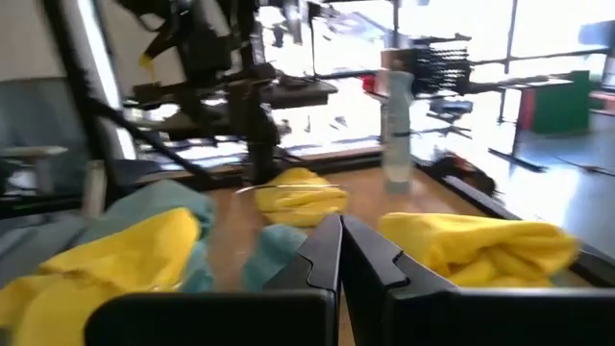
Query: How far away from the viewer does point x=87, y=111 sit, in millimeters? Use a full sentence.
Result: In this image, the depth of point x=87, y=111 is roughly 656 mm.
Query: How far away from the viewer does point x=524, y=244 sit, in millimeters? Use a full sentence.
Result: In this image, the depth of point x=524, y=244 is roughly 336 mm.
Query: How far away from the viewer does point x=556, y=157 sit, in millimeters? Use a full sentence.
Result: In this image, the depth of point x=556, y=157 is roughly 3300 mm.
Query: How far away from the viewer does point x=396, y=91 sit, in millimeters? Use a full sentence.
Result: In this image, the depth of point x=396, y=91 is roughly 580 mm.
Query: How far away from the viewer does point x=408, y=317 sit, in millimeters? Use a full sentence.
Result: In this image, the depth of point x=408, y=317 is roughly 49 mm.
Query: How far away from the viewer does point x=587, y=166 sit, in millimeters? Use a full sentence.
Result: In this image, the depth of point x=587, y=166 is roughly 3079 mm.
